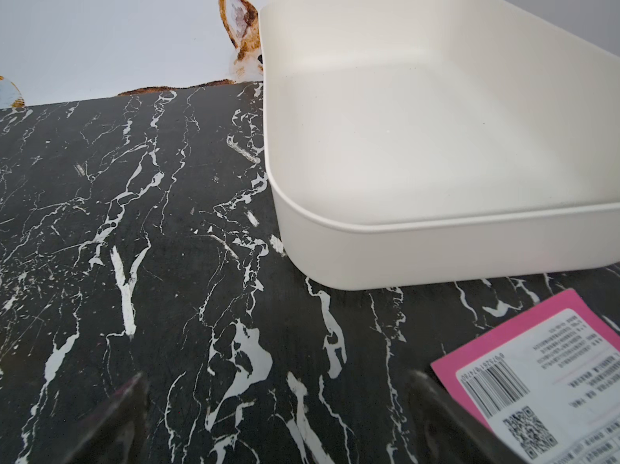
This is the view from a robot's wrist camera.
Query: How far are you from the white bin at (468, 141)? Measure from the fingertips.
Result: around 0.289 m
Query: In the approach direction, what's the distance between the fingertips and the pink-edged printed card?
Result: around 0.035 m
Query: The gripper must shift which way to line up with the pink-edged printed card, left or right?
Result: right
